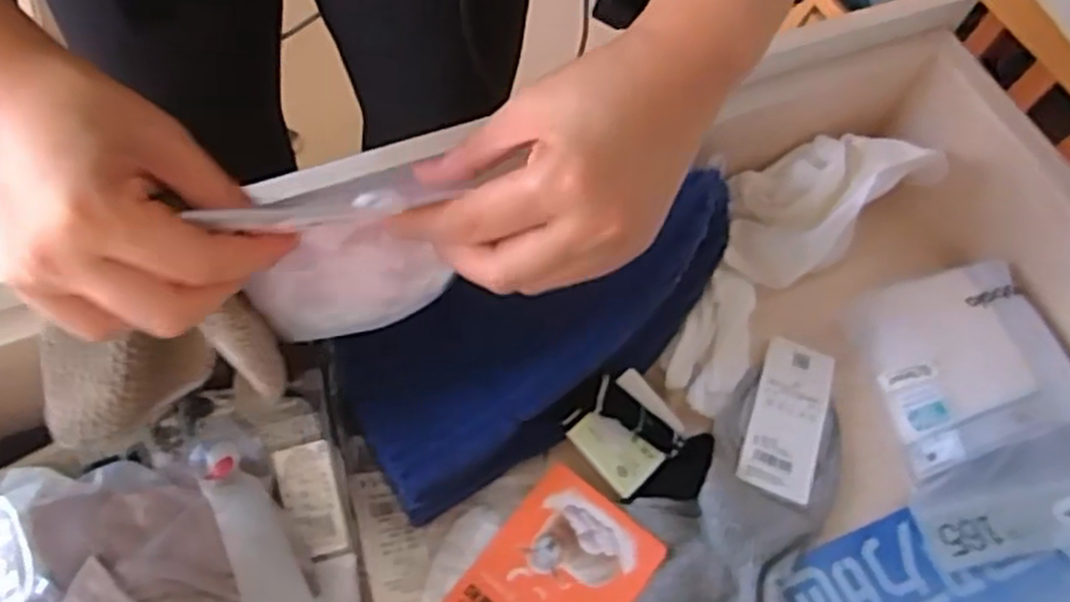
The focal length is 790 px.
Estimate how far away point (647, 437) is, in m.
0.462
